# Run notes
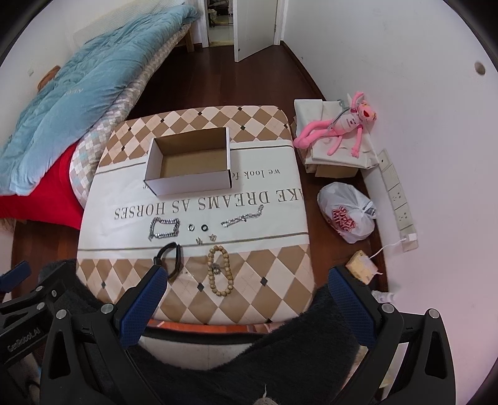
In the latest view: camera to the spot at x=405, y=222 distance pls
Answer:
About 575 mm.
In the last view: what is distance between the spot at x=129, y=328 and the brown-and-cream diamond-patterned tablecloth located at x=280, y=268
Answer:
Looks like 322 mm.
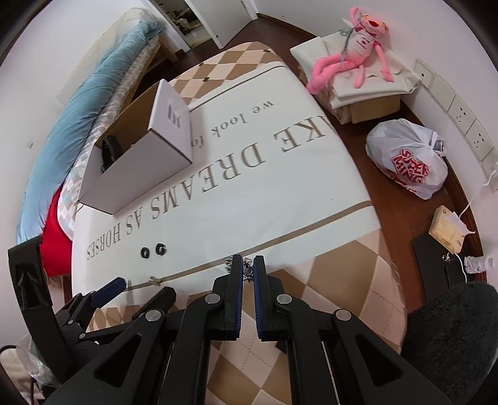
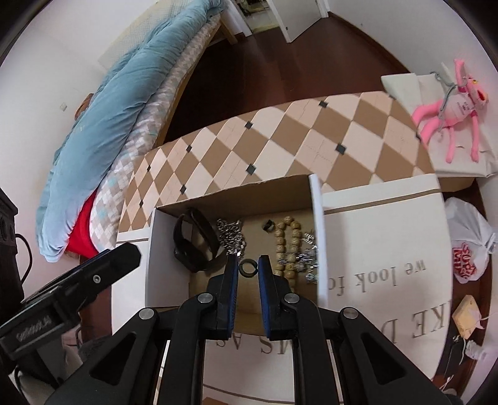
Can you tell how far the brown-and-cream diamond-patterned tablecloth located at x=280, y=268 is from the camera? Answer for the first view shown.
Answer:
Its depth is about 356 mm.
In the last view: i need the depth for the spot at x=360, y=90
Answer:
I'd say 703 mm.
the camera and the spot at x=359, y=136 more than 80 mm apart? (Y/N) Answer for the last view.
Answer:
Y
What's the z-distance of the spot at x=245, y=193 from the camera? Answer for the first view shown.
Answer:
Its depth is about 412 mm.
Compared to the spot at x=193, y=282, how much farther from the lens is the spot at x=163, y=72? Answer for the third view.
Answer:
286 mm farther.
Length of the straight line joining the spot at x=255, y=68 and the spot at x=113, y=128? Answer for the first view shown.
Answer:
Around 1418 mm.
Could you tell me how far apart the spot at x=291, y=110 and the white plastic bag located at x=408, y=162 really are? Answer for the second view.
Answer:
approx 392 mm
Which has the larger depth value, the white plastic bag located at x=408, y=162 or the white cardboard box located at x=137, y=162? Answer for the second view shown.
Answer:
It's the white plastic bag.
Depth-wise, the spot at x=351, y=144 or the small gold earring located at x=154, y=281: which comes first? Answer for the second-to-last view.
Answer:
The small gold earring located at x=154, y=281 is the nearer one.
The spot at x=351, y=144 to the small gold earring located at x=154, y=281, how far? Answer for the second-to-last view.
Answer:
Close to 706 mm.
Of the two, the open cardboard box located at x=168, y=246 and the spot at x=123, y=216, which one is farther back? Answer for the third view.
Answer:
The spot at x=123, y=216, it's more distant.
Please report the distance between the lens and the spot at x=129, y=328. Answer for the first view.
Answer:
The spot at x=129, y=328 sits about 60 mm away.
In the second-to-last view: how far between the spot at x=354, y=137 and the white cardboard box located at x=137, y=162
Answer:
My estimate is 697 mm.
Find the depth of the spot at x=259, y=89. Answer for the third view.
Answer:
Roughly 985 mm from the viewpoint.
